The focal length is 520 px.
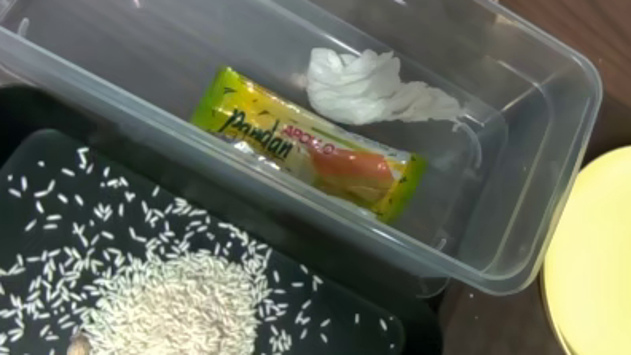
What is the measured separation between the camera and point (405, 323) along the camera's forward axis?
0.306 m

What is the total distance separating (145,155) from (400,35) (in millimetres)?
163

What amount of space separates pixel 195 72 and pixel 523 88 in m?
0.198

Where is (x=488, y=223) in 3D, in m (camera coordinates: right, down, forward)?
(0.099, 0.026, 0.287)

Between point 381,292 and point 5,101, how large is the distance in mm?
223

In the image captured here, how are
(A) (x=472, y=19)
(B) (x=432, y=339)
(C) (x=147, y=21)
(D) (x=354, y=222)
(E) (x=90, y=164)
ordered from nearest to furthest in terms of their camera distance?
(D) (x=354, y=222) < (A) (x=472, y=19) < (B) (x=432, y=339) < (E) (x=90, y=164) < (C) (x=147, y=21)

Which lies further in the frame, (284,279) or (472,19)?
(284,279)

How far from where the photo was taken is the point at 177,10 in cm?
34.3

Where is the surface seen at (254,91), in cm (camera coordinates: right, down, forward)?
(-3.4, -4.9, 31.0)

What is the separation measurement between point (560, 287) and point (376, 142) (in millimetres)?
155

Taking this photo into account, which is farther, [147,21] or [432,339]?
[147,21]

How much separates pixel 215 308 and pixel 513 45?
0.217m

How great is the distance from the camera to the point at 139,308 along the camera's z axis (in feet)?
0.967

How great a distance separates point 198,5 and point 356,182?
0.152 metres

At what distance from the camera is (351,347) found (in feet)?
0.992

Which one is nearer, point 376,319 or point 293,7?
point 376,319

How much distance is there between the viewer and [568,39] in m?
0.376

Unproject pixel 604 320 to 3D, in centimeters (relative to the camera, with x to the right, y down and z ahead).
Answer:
(19.4, 9.6, 32.1)

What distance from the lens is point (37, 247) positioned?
29.8cm

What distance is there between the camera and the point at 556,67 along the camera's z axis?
0.852ft

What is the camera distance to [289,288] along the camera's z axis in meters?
0.306

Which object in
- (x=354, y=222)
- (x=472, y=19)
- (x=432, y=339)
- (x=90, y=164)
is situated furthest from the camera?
(x=90, y=164)

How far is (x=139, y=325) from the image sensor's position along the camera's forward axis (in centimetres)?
29.2
